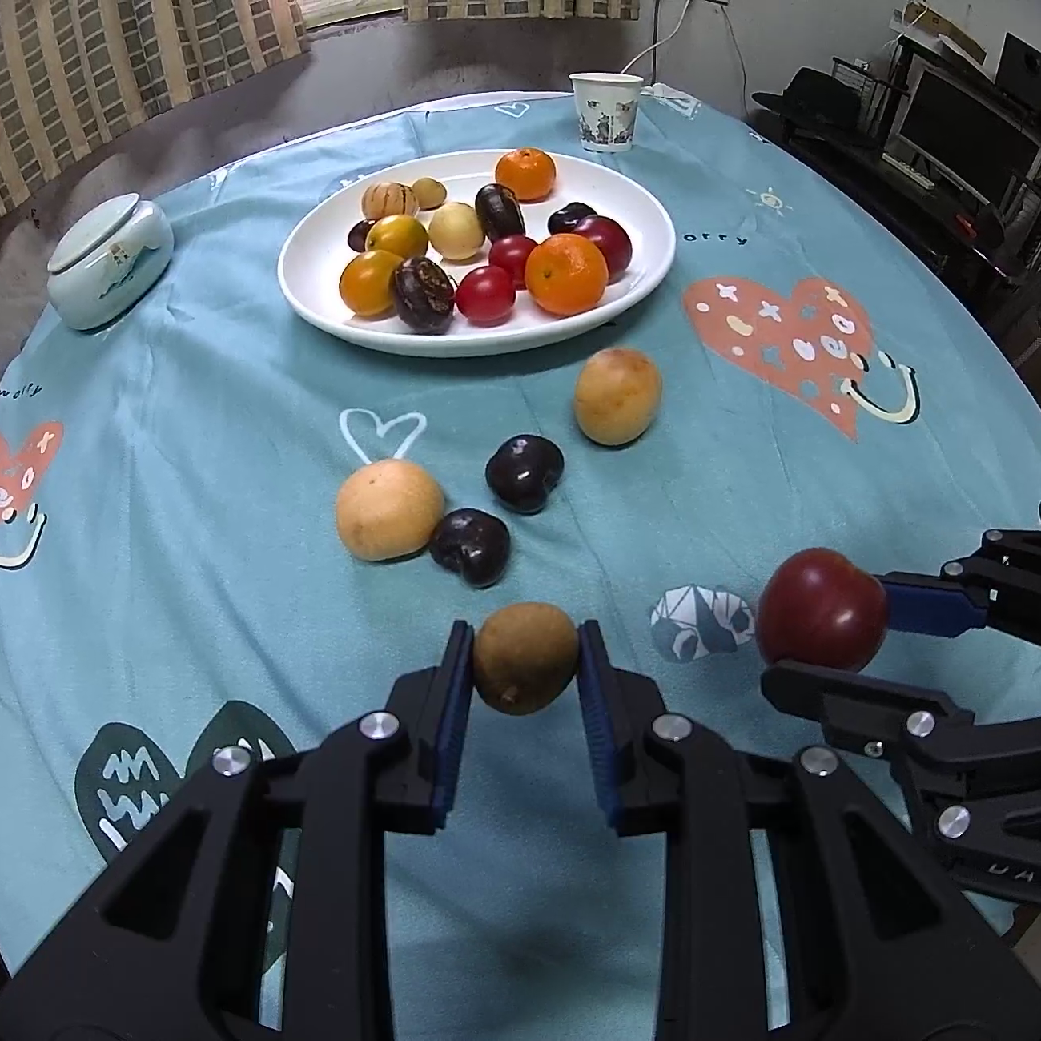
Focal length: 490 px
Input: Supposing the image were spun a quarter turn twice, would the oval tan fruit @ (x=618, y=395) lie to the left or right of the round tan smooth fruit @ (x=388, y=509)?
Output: left
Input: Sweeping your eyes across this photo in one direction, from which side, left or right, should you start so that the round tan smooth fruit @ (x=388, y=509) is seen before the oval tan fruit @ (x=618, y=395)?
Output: left
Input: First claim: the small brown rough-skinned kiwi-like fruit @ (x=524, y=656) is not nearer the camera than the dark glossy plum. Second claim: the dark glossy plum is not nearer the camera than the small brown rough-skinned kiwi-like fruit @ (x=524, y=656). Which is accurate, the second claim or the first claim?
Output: the second claim
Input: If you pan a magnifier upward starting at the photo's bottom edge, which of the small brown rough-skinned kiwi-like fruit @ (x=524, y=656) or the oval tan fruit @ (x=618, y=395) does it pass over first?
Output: the small brown rough-skinned kiwi-like fruit
